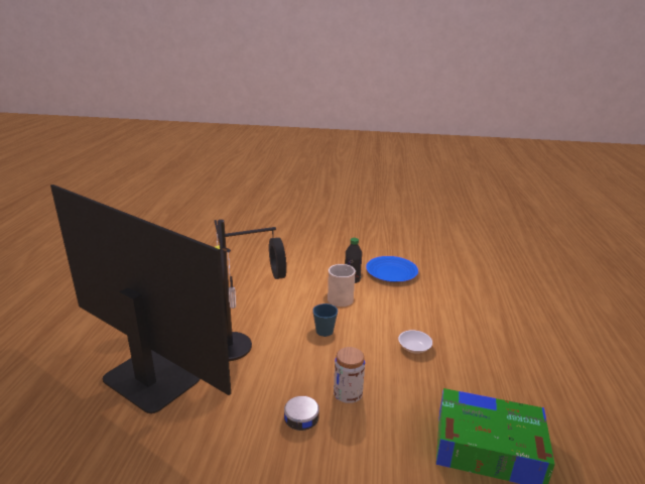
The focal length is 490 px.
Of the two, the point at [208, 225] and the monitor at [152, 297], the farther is the point at [208, 225].
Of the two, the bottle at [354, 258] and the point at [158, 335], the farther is the bottle at [354, 258].
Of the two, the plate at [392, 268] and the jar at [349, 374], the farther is the plate.
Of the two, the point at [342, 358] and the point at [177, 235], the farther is the point at [342, 358].
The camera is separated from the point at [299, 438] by 1.15m.
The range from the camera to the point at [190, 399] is 1.25m.
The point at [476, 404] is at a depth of 1.15m.
